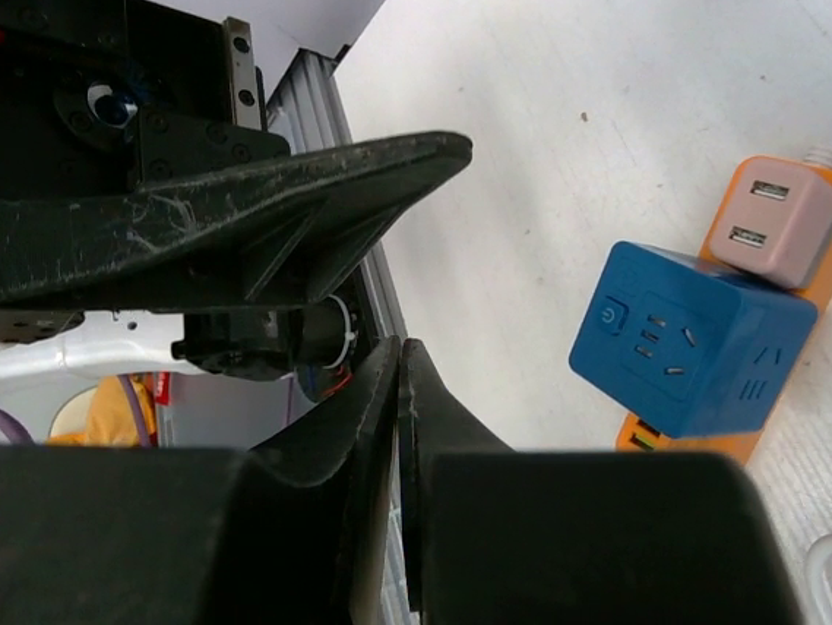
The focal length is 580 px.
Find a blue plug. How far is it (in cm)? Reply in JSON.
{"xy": [693, 343], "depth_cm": 20.3}
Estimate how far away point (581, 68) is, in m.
0.360
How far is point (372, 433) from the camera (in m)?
0.085
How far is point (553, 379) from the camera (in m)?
0.356
